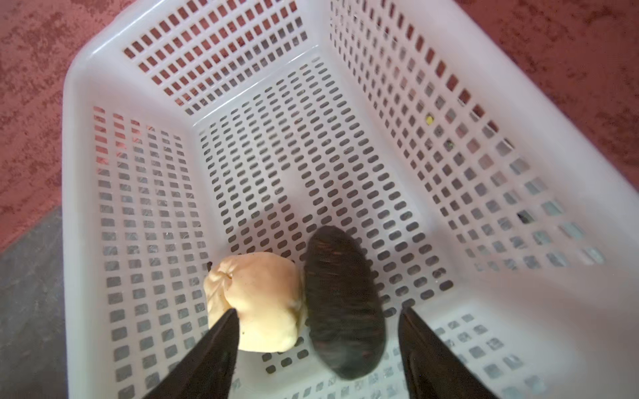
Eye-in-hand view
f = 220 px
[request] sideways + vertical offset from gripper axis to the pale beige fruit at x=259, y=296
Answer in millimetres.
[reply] 39 mm to the left, 37 mm down
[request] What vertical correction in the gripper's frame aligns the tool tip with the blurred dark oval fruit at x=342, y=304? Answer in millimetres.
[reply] 28 mm down
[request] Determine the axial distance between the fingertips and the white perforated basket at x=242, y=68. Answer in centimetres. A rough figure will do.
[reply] 22 cm
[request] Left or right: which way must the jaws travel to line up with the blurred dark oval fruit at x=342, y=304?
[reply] right
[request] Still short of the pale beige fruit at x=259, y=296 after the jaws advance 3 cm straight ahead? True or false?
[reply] true
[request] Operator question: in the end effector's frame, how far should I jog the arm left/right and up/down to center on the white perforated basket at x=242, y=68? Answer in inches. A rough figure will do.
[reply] 3 in to the left, 4 in up
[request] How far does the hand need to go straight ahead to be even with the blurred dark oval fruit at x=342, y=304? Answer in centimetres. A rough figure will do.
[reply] 3 cm
